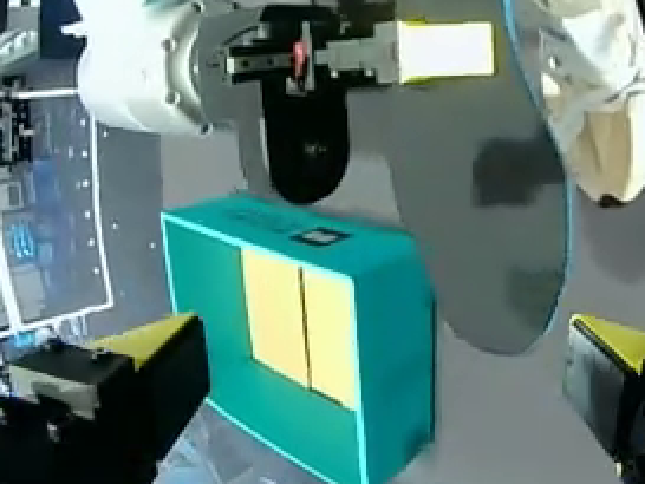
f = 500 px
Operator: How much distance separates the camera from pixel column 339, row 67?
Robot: 22 centimetres
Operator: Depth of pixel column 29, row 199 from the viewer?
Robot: 514 centimetres
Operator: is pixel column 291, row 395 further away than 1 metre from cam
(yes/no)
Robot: no
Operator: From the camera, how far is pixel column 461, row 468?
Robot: 61 centimetres
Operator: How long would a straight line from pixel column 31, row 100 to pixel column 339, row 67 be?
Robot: 577 centimetres
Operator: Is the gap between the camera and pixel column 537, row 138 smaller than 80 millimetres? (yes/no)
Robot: no
